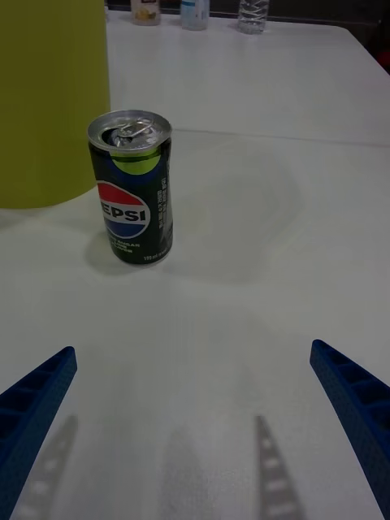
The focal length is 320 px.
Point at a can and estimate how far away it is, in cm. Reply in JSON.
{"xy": [135, 192], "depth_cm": 20.2}
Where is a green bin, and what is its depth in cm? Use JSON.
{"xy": [49, 97], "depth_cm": 24.4}
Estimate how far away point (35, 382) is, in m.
0.12
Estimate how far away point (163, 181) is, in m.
0.21
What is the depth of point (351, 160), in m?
0.38
